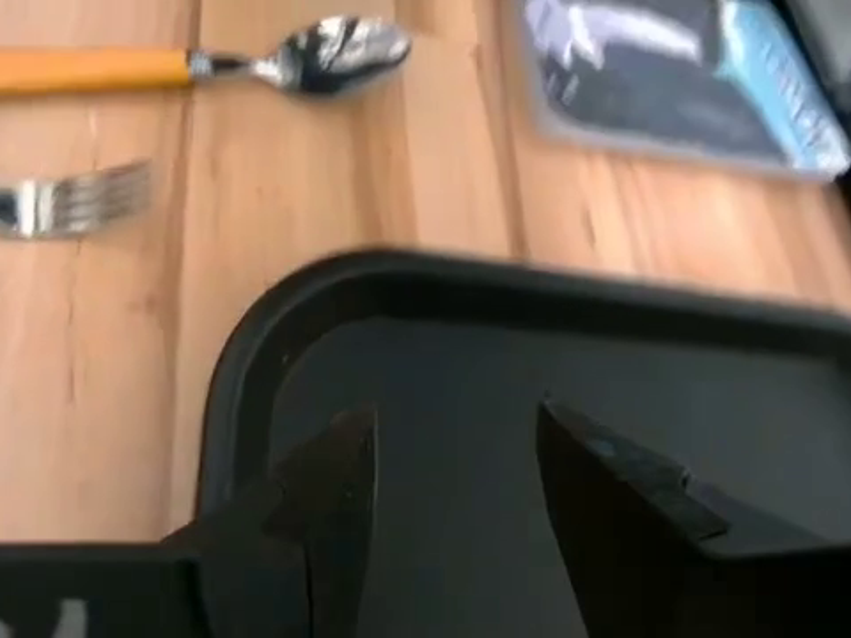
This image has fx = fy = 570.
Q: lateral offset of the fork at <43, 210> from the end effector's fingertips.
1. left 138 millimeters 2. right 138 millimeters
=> 1.
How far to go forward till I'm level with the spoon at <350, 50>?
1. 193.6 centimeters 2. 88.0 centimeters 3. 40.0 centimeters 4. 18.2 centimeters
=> 4.
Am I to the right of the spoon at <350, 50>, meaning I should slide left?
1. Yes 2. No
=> 1.
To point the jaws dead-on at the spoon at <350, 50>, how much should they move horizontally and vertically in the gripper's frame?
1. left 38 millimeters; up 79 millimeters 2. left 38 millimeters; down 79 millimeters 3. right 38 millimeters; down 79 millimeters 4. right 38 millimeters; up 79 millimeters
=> 1.
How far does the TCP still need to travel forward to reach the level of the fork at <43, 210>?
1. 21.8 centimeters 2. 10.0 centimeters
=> 2.
